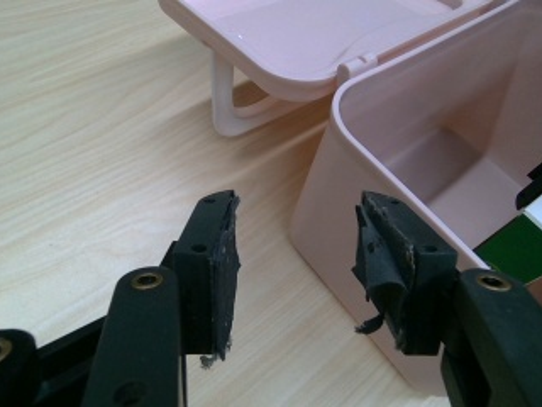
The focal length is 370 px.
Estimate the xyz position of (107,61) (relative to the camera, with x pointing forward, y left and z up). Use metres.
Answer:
(0.329, 0.148, 0.128)

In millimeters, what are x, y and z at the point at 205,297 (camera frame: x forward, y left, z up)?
(76, 14, -19)

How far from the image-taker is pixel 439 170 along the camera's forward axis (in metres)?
0.320

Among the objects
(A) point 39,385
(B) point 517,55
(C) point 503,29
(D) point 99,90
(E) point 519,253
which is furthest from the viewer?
(D) point 99,90

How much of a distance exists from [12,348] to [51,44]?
0.358m

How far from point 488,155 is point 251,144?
0.215 metres

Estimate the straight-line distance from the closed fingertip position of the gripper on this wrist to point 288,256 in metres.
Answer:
0.150

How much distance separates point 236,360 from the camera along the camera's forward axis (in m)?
0.222

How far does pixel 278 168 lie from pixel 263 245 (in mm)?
69

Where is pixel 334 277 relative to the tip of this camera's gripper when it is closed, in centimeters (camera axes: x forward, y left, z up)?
(12.0, -3.2, -3.9)

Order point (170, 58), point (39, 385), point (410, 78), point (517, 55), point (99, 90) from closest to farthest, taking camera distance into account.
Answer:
point (39, 385) < point (410, 78) < point (517, 55) < point (99, 90) < point (170, 58)

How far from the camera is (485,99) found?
306mm

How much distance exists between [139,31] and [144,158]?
0.155 metres

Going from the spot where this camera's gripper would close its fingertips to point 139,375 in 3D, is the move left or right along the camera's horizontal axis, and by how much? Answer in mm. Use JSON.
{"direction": "left", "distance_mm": 26}

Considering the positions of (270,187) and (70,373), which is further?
(270,187)

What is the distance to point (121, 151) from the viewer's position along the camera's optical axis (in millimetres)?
284

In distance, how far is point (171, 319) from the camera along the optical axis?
0.199 feet

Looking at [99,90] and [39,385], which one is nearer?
[39,385]

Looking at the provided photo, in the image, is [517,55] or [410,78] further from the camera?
[517,55]

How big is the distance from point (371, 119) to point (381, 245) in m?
0.155

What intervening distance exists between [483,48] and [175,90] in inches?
9.51

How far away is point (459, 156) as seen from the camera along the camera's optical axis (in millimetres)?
331

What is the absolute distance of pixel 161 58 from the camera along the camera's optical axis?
0.342 metres

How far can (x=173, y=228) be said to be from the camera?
259mm

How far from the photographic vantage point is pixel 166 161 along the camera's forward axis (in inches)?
11.22

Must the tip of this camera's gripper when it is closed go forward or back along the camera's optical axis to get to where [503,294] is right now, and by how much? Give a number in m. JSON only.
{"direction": "back", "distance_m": 0.047}

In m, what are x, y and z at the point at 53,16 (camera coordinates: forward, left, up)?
(0.349, 0.210, 0.180)
